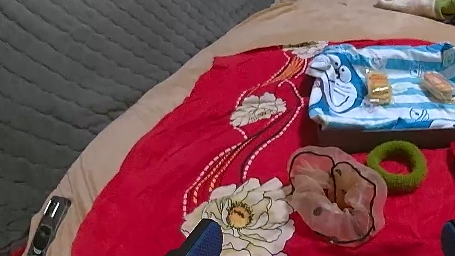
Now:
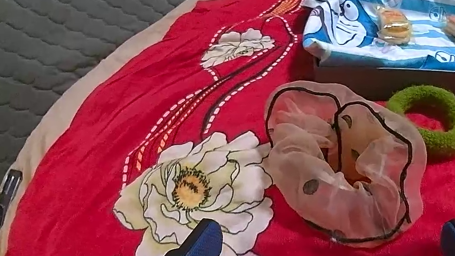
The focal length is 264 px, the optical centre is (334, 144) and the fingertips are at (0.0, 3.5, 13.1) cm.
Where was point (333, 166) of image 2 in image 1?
[331, 199]
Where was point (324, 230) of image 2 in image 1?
[326, 236]
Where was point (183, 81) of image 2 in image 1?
[218, 138]
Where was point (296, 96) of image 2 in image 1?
[307, 157]
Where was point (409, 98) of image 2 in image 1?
[385, 151]
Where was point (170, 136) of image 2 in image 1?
[218, 180]
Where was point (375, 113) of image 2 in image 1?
[354, 168]
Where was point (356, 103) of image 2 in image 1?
[343, 162]
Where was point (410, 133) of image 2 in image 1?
[376, 179]
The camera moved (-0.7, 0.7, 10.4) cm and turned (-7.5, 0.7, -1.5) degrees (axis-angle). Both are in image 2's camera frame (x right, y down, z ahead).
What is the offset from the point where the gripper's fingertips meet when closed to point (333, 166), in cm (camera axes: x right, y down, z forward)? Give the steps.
In image 1: (331, 199)
Lens distortion: small
With the camera's turn undone = (331, 199) rotated by (7.5, -0.7, 1.5) degrees = (327, 164)
Parallax in x = 327 − 333 = -6 px, too small to triangulate
Depth ≈ 15.6 cm
Right of the camera = (x − centre x) × depth ÷ focal length = (333 − 334) × 15.6 ÷ 264 = -0.1 cm
Down from the camera = (y − centre y) × depth ÷ focal length = (166 − 144) × 15.6 ÷ 264 = 1.3 cm
Offset = (right, down, depth) − fingertips = (-0.1, 1.3, 15.6) − (0.0, 3.5, 13.1) = (-0.1, -2.2, 2.5) cm
If I closed now, would that point be between the fingertips? no
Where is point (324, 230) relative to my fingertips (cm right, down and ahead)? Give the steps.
In image 1: (326, 236)
Lens distortion: too large to triangulate
Depth ≈ 13.7 cm
Right of the camera = (x − centre x) × depth ÷ focal length = (324 − 334) × 13.7 ÷ 264 = -0.5 cm
Down from the camera = (y − centre y) × depth ÷ focal length = (230 − 144) × 13.7 ÷ 264 = 4.5 cm
Offset = (right, down, depth) − fingertips = (-0.5, 4.5, 13.7) − (0.0, 3.5, 13.1) = (-0.5, 1.0, 0.6) cm
If I closed now, would that point be between the fingertips? maybe
